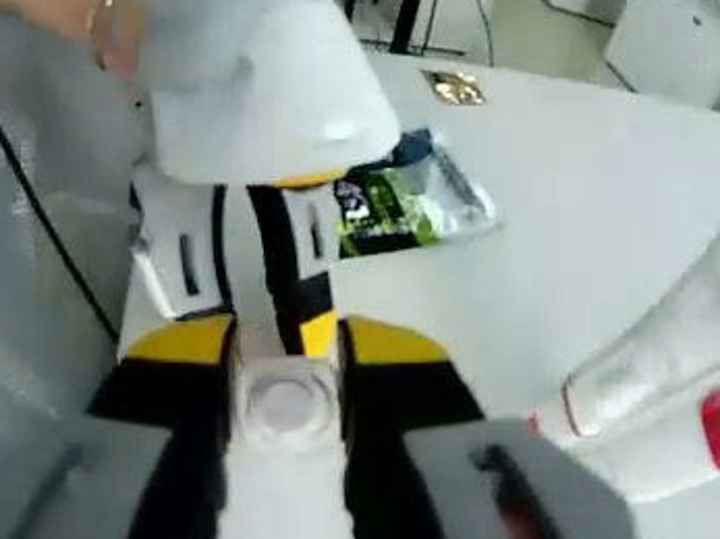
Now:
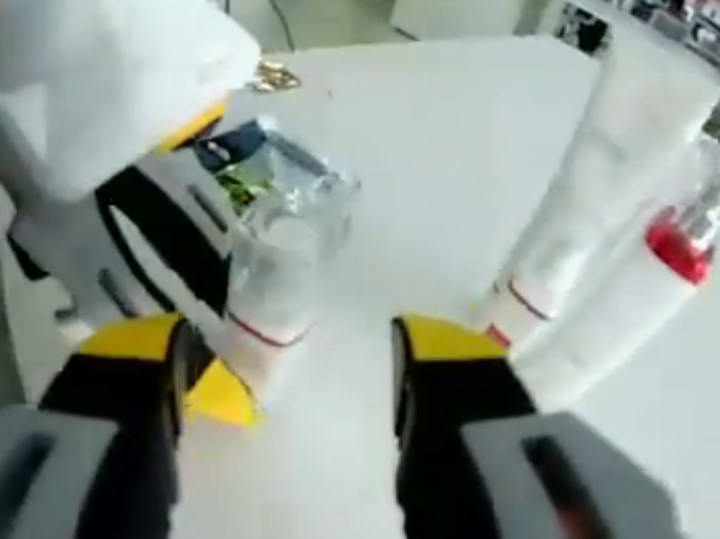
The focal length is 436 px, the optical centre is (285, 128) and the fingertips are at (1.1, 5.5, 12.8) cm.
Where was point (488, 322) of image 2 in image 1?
[533, 412]
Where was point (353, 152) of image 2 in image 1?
[508, 188]
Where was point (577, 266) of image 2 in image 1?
[635, 398]
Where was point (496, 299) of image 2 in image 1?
[553, 395]
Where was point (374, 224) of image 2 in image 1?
[502, 272]
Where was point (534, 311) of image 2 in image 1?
[572, 424]
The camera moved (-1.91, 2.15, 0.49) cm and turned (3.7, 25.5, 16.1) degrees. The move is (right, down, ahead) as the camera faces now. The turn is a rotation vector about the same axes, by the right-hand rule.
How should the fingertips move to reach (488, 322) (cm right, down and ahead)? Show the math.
Match in image 1: (533, 412)
Lens distortion: too large to triangulate
Depth ≈ 17.0 cm
Right of the camera ≈ 9.3 cm
Down from the camera ≈ 8.9 cm
Offset = (right, down, depth) − fingertips = (9.3, 8.9, 17.0) − (1.1, 5.5, 12.8) = (8.2, 3.4, 4.2) cm
Between the fingers? no
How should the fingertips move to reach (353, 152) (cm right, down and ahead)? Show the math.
Match in image 1: (508, 188)
Lens distortion: too large to triangulate
Depth ≈ 37.7 cm
Right of the camera = (x − centre x) × depth / focal length = (353 − 285) × 37.7 / 436 = 5.9 cm
Down from the camera = (y − centre y) × depth / focal length = (152 − 128) × 37.7 / 436 = 2.1 cm
Offset = (right, down, depth) − fingertips = (5.9, 2.1, 37.7) − (1.1, 5.5, 12.8) = (4.8, -3.4, 24.9) cm
Between the fingers? no
